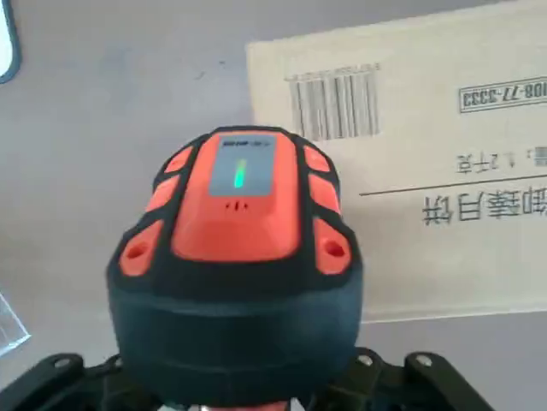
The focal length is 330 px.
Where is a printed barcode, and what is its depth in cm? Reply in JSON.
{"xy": [335, 103], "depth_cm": 21.2}
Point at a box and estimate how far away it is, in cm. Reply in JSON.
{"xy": [424, 107], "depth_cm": 20.6}
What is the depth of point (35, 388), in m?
0.083
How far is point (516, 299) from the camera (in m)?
0.220
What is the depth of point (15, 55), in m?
0.463
